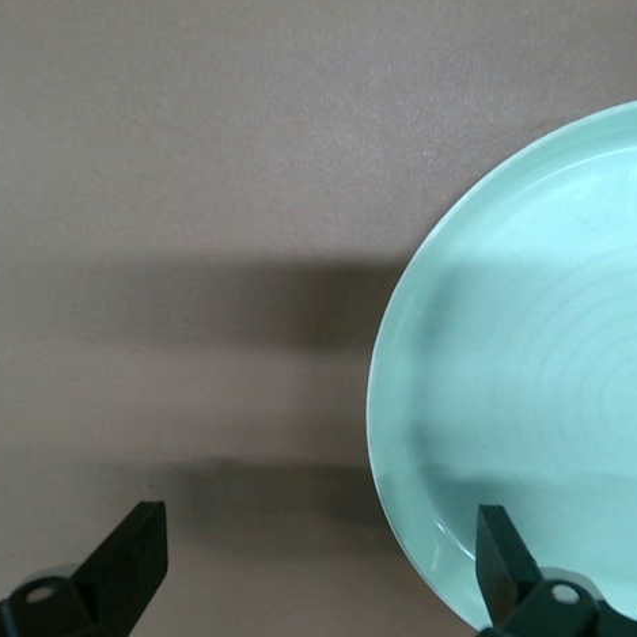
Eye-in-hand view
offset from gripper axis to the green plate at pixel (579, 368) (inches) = right: 3 / up: 2
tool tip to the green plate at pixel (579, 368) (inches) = 4
